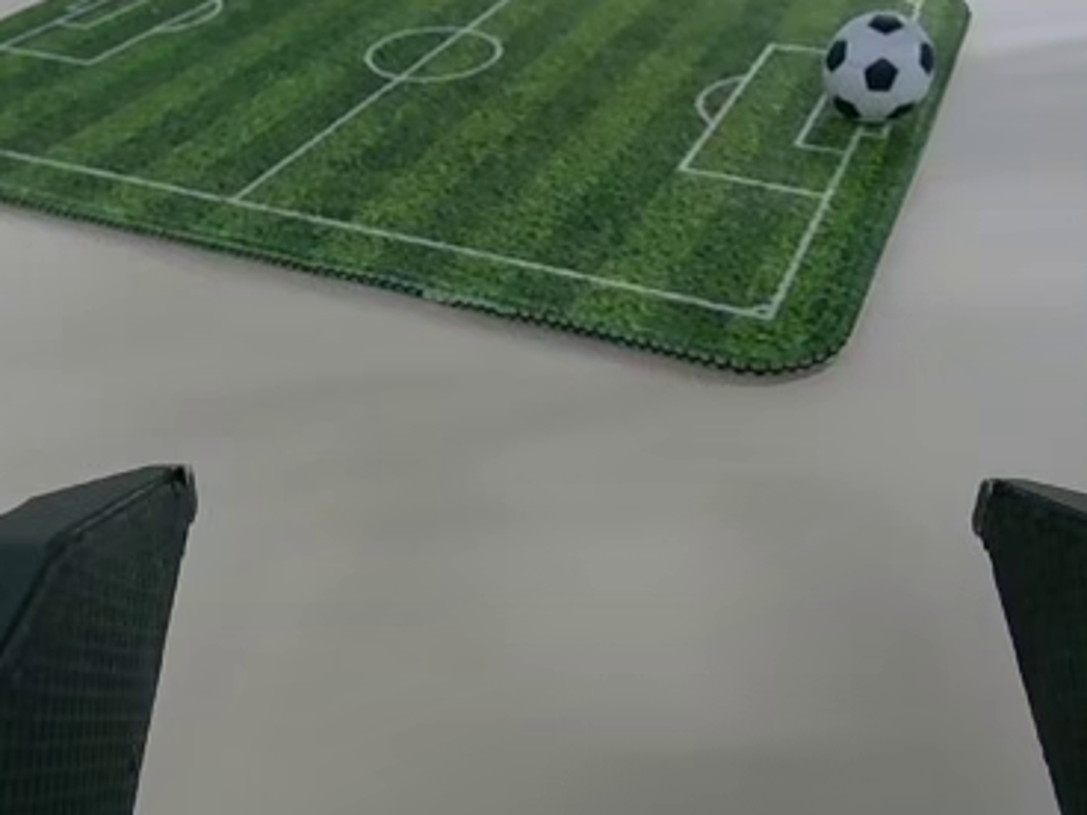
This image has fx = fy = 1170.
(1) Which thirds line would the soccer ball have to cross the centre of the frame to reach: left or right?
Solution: left
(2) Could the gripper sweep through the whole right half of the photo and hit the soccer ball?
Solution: yes
